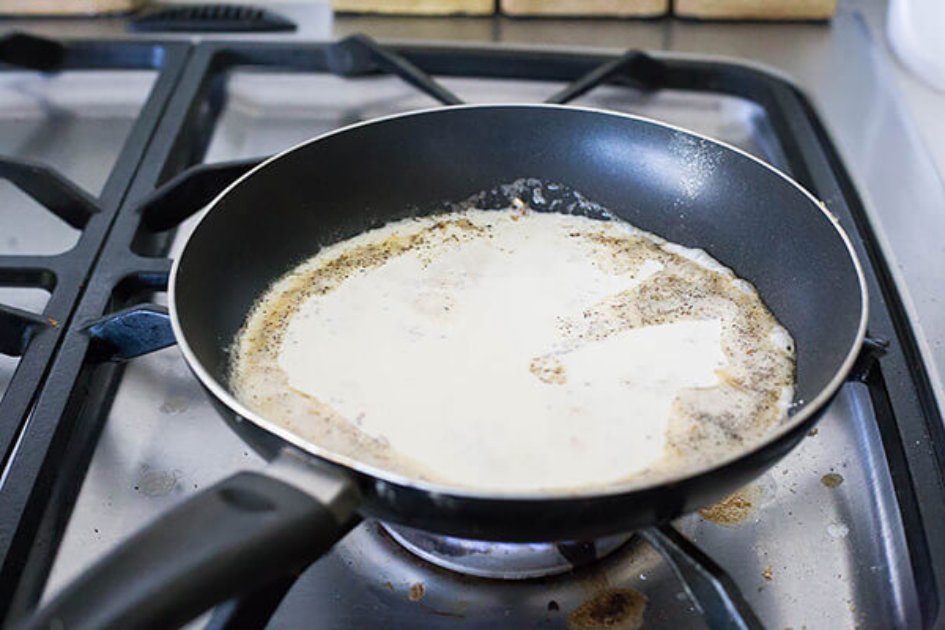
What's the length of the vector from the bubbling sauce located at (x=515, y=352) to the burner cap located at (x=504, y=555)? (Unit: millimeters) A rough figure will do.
Approximately 102 mm
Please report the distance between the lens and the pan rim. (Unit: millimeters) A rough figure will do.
Approximately 464 mm
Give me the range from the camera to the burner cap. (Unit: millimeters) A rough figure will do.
Approximately 534 mm
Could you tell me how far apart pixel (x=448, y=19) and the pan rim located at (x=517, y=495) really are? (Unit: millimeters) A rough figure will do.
Approximately 459 mm
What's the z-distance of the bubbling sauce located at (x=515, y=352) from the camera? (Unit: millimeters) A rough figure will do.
Approximately 607 mm
